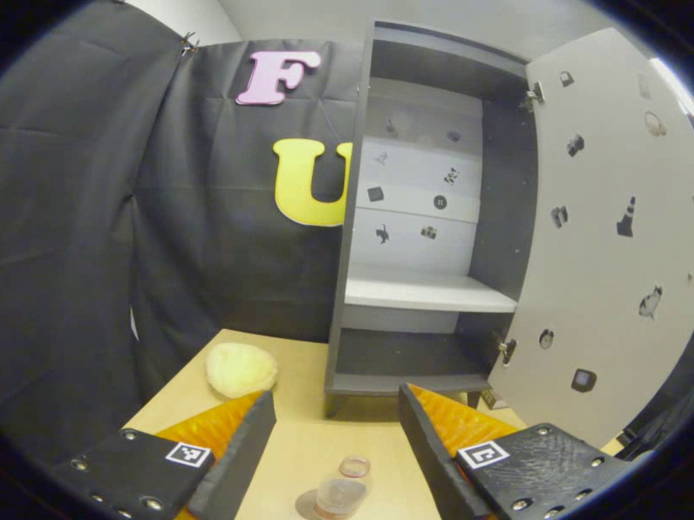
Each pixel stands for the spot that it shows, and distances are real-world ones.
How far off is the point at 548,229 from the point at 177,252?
3.344 ft

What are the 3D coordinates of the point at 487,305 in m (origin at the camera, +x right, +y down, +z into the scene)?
(0.265, 0.098, 0.463)

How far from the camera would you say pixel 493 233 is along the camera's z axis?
60.9 cm

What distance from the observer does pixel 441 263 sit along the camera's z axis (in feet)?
2.35

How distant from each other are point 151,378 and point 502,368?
1174mm

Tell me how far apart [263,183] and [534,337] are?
83.9cm

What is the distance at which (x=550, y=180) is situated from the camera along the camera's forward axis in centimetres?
38.7

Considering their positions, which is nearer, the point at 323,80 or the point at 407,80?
the point at 407,80

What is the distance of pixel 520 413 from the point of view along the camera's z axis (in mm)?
340

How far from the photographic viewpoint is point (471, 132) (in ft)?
2.19

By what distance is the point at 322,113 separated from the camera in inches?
32.42

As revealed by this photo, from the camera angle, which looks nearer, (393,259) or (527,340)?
(527,340)

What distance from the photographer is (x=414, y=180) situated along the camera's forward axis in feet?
2.25

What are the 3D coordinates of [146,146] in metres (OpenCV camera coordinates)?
(-0.738, -0.479, 0.729)

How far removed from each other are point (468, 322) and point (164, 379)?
1140 millimetres

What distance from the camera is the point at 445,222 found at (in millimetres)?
698

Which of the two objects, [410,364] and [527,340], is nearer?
[527,340]
